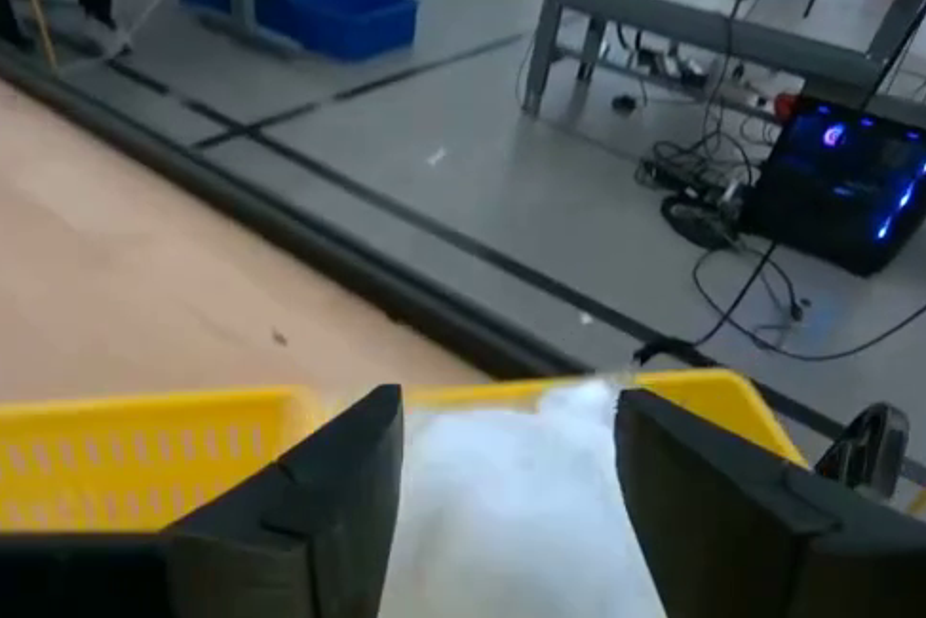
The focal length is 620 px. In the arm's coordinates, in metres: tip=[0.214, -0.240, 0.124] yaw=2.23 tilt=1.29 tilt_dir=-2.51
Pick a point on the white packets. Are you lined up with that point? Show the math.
White packets: pixel (520, 512)
Going straight down, the gripper lands at: (457, 613)
Gap right in the picture ≈ 0.016 m
Gap up in the picture ≈ 0.022 m
Picture right, in the arm's axes = (cos(yaw), sin(yaw)) = (cos(2.23), sin(2.23)) = (-0.612, 0.790)
Picture up, in the arm's axes = (-sin(yaw), cos(yaw)) = (-0.790, -0.612)
Move = gap right × picture right + gap up × picture up = 0.016 × (-0.612, 0.790) + 0.022 × (-0.790, -0.612) = (-0.027, -0.001) m
New position = tip + move = (0.214, -0.240) + (-0.027, -0.001) = (0.187, -0.241) m
Length of the move = √((-0.027)² + (-0.001)²) = 0.027 m
Lined up (within 0.02 m)? 0.027 ≥ 0.02, so no
